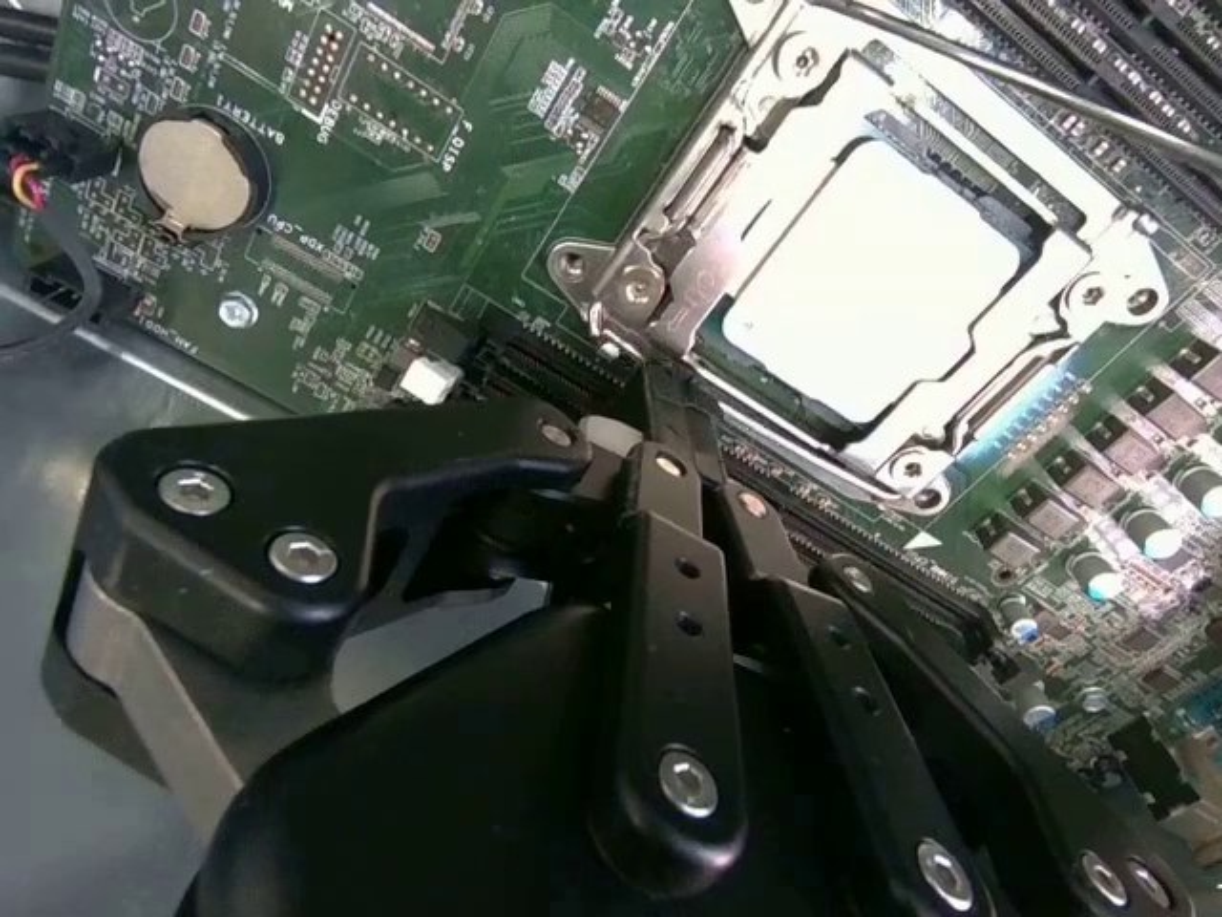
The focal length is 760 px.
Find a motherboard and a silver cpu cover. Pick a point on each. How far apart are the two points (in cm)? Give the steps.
Motherboard: pixel (936, 291), depth ≈ 13.7 cm
Silver cpu cover: pixel (837, 262), depth ≈ 13.5 cm
Gap across the image ≈ 1.9 cm
Depth gap = 13.7 - 13.5 = 0.2 cm
Distance = √(gap across the image² + depth gap²) = √(1.9² + 0.2²) = 1.9 cm
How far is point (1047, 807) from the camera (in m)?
0.084
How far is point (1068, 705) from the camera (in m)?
0.201
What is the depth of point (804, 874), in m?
0.067
